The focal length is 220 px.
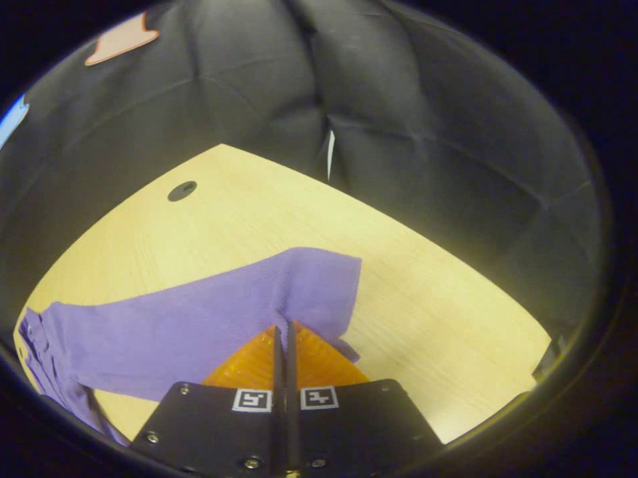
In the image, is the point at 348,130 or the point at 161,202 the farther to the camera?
the point at 348,130

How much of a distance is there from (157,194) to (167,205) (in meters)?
0.071

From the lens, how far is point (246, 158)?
0.349 metres

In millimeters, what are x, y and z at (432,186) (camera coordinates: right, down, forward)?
(249, -127, 402)

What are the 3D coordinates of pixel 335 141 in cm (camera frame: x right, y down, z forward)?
(5.2, -27.9, 49.3)

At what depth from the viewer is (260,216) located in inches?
9.51

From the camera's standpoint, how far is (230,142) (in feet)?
1.379

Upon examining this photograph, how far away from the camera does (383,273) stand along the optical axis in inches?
7.32

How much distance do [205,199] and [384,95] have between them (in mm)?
397

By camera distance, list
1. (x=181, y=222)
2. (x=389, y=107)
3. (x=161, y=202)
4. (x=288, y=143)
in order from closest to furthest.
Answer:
(x=181, y=222) < (x=161, y=202) < (x=389, y=107) < (x=288, y=143)

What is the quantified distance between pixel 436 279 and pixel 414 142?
0.328 m

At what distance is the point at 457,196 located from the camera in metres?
0.375

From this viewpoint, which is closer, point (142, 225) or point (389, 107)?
point (142, 225)

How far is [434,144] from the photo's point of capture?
0.339 meters

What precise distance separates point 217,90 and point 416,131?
417 mm

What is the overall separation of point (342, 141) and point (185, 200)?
1.283 feet

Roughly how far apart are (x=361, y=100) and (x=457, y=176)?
26.1cm

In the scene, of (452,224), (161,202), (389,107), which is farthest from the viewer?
(452,224)

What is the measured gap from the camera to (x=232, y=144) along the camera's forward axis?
1.395 ft

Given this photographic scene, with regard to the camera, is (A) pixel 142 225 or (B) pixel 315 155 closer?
(A) pixel 142 225

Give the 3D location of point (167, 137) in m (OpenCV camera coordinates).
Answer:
(-0.298, -0.244, 0.309)

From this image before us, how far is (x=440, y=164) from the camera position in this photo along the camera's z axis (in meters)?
0.361

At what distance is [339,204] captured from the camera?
0.823ft
